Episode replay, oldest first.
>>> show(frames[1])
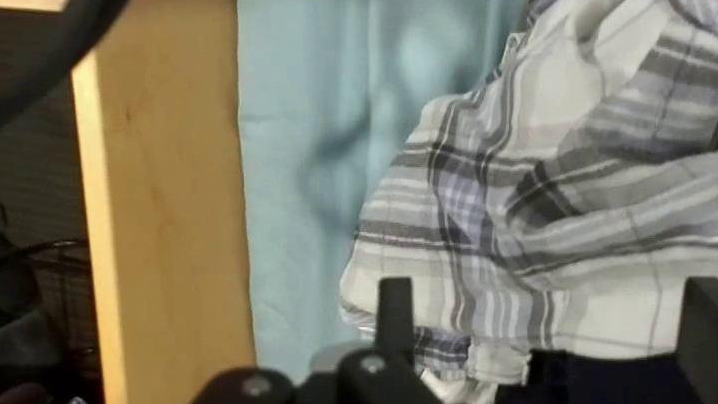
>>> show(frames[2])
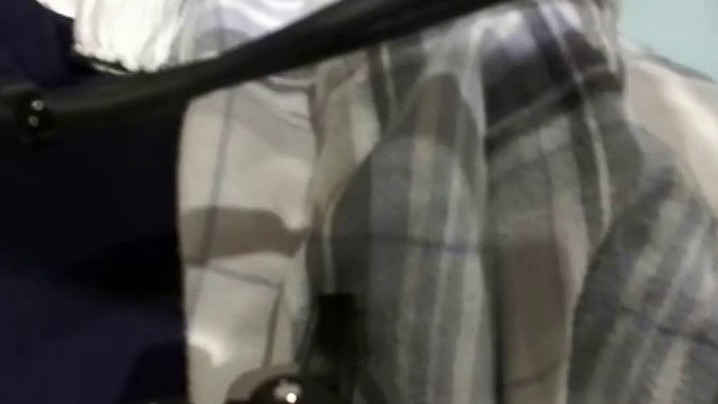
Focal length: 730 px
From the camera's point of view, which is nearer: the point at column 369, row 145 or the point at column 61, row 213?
the point at column 369, row 145

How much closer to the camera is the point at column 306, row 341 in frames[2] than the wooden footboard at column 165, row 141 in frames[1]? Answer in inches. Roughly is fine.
13 inches

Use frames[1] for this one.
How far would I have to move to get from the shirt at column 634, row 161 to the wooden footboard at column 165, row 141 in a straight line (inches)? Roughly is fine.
12 inches

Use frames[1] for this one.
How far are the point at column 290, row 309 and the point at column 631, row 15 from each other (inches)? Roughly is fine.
14 inches

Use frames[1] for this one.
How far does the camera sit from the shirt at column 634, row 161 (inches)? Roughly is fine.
11 inches

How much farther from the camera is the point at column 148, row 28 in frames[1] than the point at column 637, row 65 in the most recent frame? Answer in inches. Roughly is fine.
12 inches

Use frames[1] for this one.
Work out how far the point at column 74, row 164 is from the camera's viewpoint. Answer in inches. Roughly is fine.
70 inches

